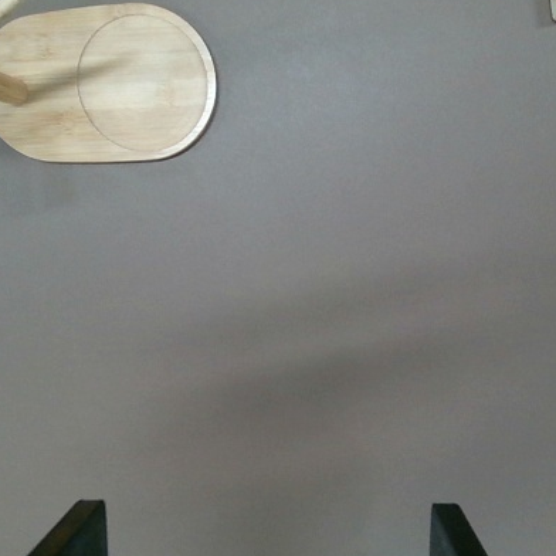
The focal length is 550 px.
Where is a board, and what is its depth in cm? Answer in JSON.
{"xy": [119, 75], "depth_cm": 50.0}
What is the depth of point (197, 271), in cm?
54.8
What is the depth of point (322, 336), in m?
0.563
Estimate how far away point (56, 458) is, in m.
0.591
